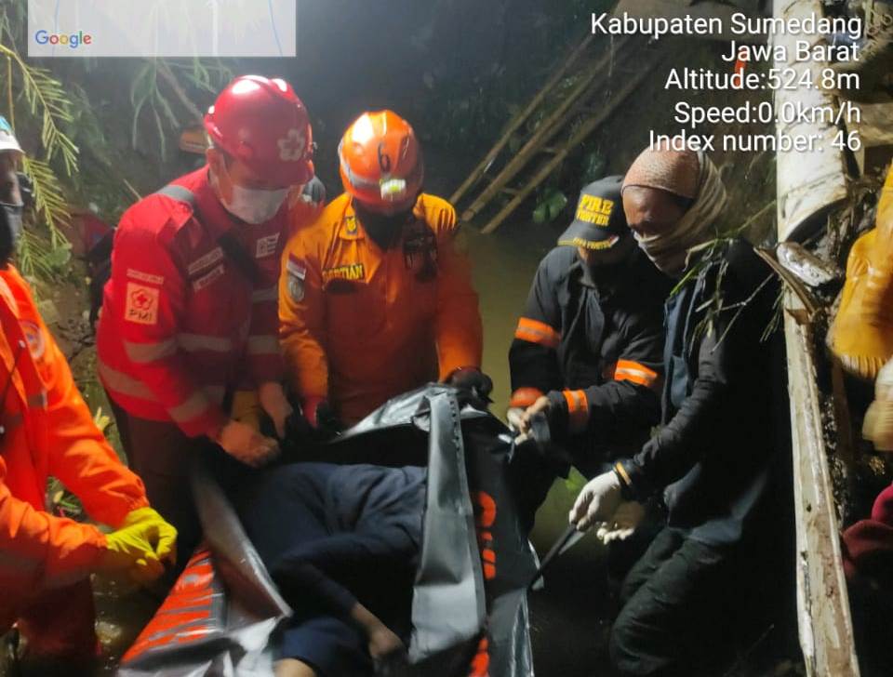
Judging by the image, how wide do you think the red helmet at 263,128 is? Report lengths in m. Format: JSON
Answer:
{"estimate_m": 0.198}
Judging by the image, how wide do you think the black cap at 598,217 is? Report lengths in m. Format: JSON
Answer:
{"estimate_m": 0.190}
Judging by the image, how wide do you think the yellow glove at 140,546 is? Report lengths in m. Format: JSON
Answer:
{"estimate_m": 0.143}
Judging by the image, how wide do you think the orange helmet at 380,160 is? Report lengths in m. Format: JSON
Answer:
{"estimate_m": 0.194}
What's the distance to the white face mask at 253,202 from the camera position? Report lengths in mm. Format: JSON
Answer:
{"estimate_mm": 2589}
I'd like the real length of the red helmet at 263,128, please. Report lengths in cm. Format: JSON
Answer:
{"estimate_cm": 27.8}
